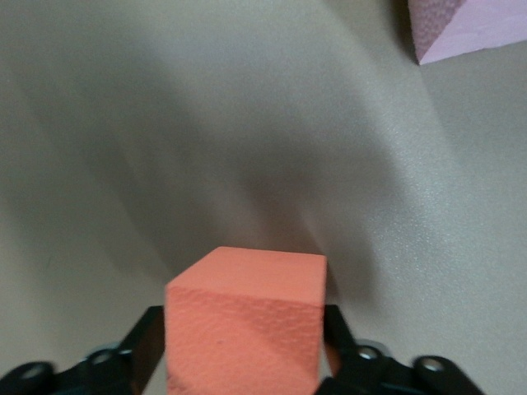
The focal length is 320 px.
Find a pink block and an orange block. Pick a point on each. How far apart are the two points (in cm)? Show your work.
Pink block: at (450, 28), depth ~ 11.4 cm
Orange block: at (244, 310), depth ~ 11.1 cm
Gap across the image ~ 12.5 cm
Depth gap = 11.4 - 11.1 = 0.3 cm
Straight-line distance = sqrt(gap across the image**2 + depth gap**2) = sqrt(12.5**2 + 0.3**2) = 12.5 cm
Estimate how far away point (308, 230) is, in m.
0.17
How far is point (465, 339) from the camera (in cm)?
15.5
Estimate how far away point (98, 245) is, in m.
0.20
